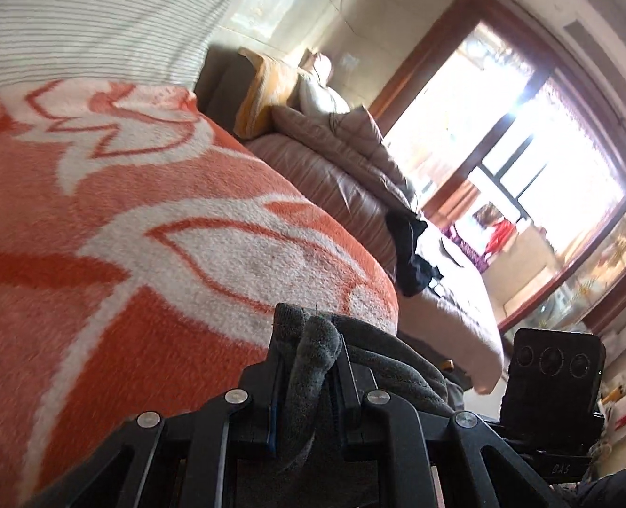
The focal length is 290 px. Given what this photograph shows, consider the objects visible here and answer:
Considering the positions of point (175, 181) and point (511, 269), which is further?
point (511, 269)

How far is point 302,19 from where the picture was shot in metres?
1.100

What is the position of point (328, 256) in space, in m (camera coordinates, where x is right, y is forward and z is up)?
(0.026, 0.493, -0.005)

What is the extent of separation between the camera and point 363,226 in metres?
1.021

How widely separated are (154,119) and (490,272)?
3685 mm

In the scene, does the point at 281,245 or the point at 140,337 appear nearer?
the point at 140,337

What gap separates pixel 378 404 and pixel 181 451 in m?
0.059

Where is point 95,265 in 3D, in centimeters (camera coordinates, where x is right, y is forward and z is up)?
(-21.1, 22.4, -0.8)

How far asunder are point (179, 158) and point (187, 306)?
270 millimetres

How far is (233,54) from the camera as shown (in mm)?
909

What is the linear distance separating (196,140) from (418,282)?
36.67 inches

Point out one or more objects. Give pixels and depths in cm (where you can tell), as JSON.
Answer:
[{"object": "dark garment", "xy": [407, 252], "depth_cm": 106.8}, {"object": "white striped cushion", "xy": [78, 22]}, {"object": "grey pants", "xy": [388, 365], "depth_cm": 11.3}, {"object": "orange-and-white blanket", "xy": [125, 233], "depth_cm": 26.9}, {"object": "bright window", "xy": [525, 139]}]

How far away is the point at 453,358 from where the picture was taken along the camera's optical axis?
121.2 centimetres

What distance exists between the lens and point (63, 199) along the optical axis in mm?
230

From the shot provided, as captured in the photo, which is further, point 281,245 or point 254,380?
point 281,245

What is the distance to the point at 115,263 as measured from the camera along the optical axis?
0.793 ft

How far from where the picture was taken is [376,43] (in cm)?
162.4

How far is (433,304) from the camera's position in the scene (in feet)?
3.675
